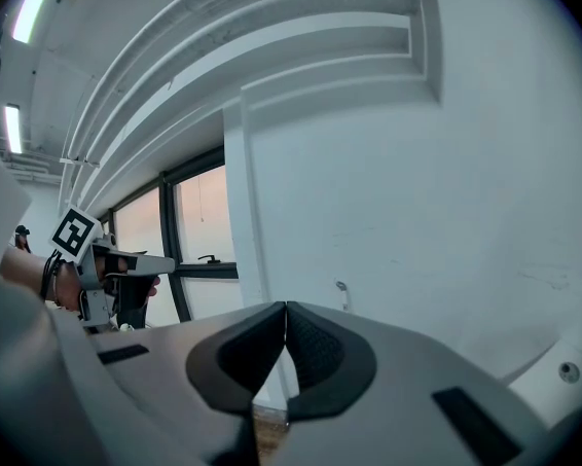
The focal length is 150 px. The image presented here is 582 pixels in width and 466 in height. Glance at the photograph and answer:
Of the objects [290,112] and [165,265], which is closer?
[165,265]

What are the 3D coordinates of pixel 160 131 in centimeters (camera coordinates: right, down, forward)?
(-97.6, -75.9, 81.1)

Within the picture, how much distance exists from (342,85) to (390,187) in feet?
1.711

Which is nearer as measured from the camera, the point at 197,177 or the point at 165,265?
the point at 165,265

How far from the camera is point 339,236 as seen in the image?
0.591 metres

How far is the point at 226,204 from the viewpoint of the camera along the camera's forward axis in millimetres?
1045

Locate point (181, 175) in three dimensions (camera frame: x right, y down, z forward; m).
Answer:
(-0.901, -0.469, 1.062)

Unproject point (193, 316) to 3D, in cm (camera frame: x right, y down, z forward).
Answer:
(-90.5, 79.9, 122.7)

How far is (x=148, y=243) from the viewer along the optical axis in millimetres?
1312

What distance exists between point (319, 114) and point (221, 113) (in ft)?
1.701

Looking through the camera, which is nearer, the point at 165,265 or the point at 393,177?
the point at 165,265

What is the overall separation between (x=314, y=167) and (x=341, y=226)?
26.3cm

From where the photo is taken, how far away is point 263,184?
0.652 m

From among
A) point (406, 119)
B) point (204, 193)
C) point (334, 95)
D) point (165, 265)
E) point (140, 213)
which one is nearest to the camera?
point (165, 265)

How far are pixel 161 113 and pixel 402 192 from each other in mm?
1489

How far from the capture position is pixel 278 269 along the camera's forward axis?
663 millimetres

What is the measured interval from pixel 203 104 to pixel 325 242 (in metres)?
1.086

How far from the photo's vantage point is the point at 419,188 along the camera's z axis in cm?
49.6

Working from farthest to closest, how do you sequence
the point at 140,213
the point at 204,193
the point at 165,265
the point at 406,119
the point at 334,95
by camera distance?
the point at 140,213, the point at 204,193, the point at 334,95, the point at 406,119, the point at 165,265

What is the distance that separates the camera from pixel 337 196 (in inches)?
22.90

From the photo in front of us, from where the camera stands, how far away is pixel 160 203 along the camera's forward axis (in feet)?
3.665

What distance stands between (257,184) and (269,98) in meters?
0.461

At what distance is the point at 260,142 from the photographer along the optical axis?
642 mm
